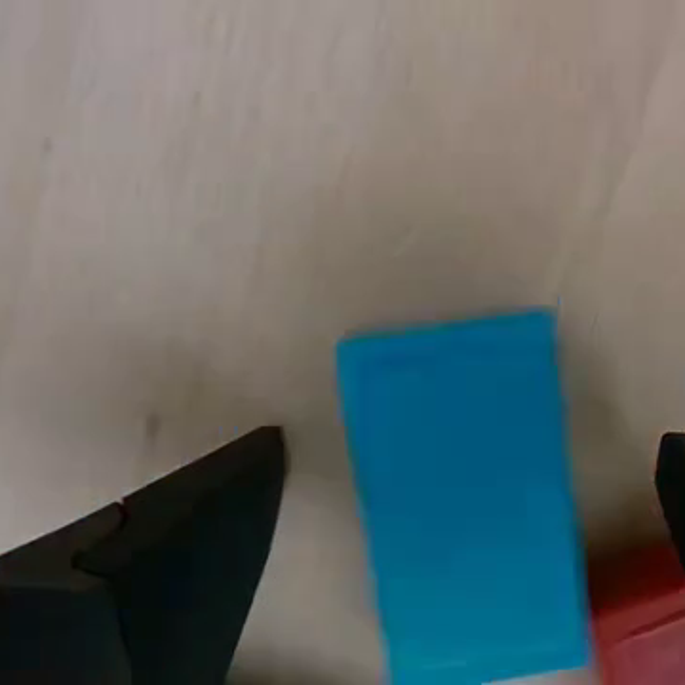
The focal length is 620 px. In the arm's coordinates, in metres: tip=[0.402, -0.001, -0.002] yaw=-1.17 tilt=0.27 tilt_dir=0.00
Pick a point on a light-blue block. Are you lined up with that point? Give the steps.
Light-blue block: pixel (461, 497)
Spot straight below the gripper: (467, 456)
Gap right in the picture ≈ -0.004 m
Gap up in the picture ≈ -0.004 m
Picture right, in the arm's axes = (cos(yaw), sin(yaw)) = (cos(-1.17), sin(-1.17)) = (0.390, -0.921)
Picture up, in the arm's axes = (-sin(yaw), cos(yaw)) = (0.921, 0.390)
Move = gap right × picture right + gap up × picture up = -0.004 × (0.390, -0.921) + (-0.004) × (0.921, 0.390) = (-0.005, 0.002) m
New position = tip + move = (0.402, -0.001) + (-0.005, 0.002) = (0.397, 0.001) m
Length of the move = √((-0.005)² + 0.002²) = 0.005 m
Lined up (within 0.02 m)? 0.005 < 0.02, so yes
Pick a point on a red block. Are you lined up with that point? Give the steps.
Red block: pixel (655, 607)
Spot straight below the gripper: (467, 456)
Gap right in the picture ≈ 0.032 m
Gap up in the picture ≈ -0.027 m
Picture right, in the arm's axes = (cos(yaw), sin(yaw)) = (cos(-1.17), sin(-1.17)) = (0.390, -0.921)
Picture up, in the arm's axes = (-sin(yaw), cos(yaw)) = (0.921, 0.390)
Move = gap right × picture right + gap up × picture up = 0.032 × (0.390, -0.921) + (-0.027) × (0.921, 0.390) = (-0.012, -0.040) m
New position = tip + move = (0.402, -0.001) + (-0.012, -0.040) = (0.390, -0.041) m
Length of the move = √((-0.012)² + (-0.040)²) = 0.042 m
Lined up (within 0.02 m)? 0.042 ≥ 0.02, so no
